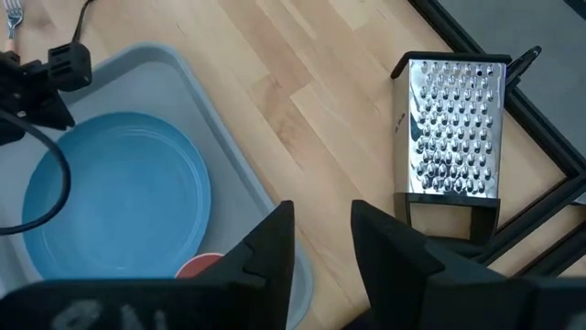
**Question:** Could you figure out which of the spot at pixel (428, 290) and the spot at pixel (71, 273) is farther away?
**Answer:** the spot at pixel (71, 273)

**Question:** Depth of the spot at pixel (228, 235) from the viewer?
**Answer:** ~399 mm

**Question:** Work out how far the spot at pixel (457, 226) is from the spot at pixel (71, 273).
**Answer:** ~513 mm

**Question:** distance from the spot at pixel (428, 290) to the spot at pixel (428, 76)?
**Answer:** ~368 mm

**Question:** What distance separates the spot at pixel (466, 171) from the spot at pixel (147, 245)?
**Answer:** ~418 mm

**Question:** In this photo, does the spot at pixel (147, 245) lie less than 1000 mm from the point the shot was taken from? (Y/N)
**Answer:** Y

